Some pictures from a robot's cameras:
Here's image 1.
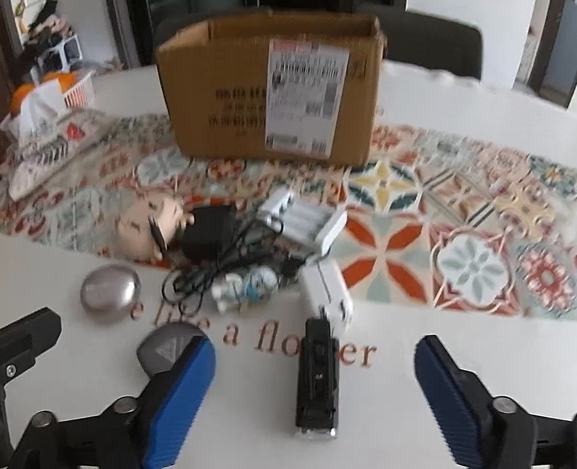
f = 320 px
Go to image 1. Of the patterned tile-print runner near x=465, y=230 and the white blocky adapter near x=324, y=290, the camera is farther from the patterned tile-print runner.
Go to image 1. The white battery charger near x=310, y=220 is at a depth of 30.2 centimetres.
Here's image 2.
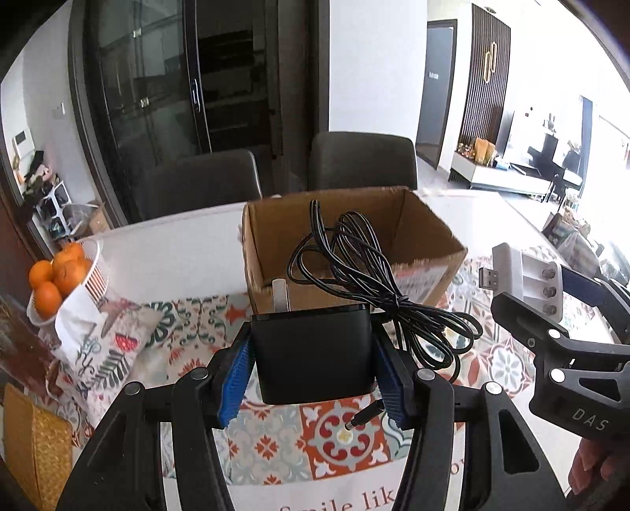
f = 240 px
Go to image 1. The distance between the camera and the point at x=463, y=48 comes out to 66.0 centimetres.
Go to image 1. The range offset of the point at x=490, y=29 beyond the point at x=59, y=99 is 63.1 centimetres.
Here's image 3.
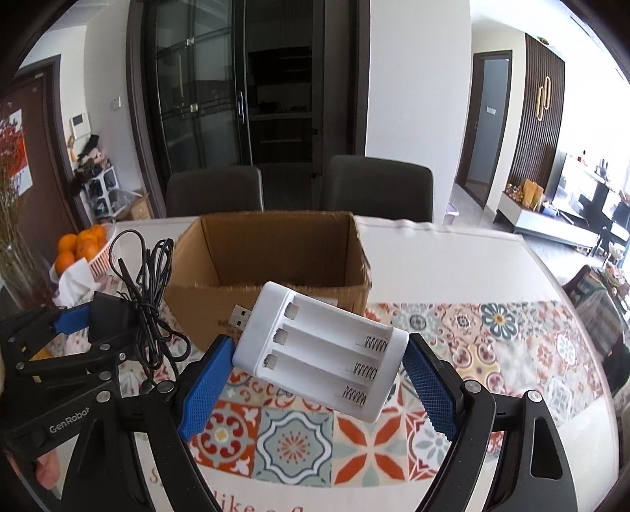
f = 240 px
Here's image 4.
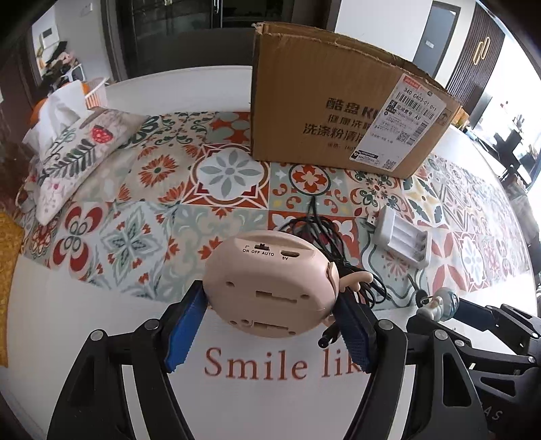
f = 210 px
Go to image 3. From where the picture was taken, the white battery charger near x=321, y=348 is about 10.9 centimetres away.
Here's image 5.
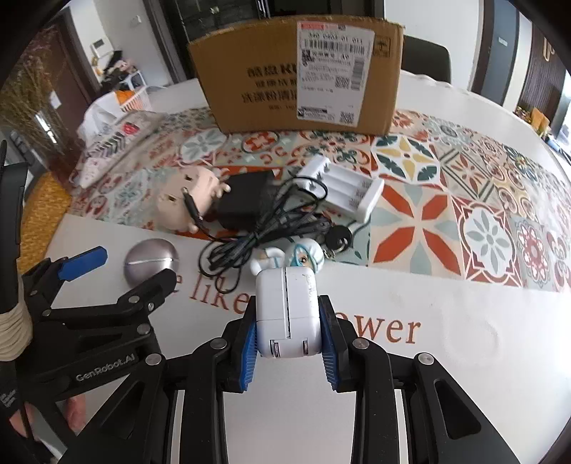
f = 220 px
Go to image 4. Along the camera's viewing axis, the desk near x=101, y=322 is 13.5 centimetres out.
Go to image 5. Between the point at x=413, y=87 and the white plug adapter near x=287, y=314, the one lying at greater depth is the point at x=413, y=87.
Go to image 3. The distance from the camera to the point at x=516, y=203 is 175.2 centimetres.
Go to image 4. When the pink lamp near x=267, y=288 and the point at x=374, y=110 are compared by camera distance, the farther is the point at x=374, y=110.
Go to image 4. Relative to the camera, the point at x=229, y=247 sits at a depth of 9.0 centimetres.
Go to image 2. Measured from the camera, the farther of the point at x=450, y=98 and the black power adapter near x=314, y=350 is the point at x=450, y=98.
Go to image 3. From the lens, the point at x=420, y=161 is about 126.7 centimetres away.
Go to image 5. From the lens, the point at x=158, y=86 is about 121.5 centimetres away.
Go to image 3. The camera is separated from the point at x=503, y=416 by 5.5 centimetres.
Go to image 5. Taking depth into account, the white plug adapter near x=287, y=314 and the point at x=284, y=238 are 9.9 centimetres apart.
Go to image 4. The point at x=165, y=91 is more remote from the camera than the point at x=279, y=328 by 24.7 centimetres.
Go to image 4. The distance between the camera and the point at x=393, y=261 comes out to 19.1 centimetres.
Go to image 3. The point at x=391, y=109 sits 107.0 centimetres from the camera.
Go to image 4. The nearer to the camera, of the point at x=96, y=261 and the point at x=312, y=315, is the point at x=312, y=315.
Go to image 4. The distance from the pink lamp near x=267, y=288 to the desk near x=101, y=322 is 17.6 centimetres.
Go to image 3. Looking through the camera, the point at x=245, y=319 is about 12.2 centimetres away.
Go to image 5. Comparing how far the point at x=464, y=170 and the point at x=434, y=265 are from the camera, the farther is the point at x=464, y=170.
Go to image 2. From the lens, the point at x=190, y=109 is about 105.7 centimetres away.
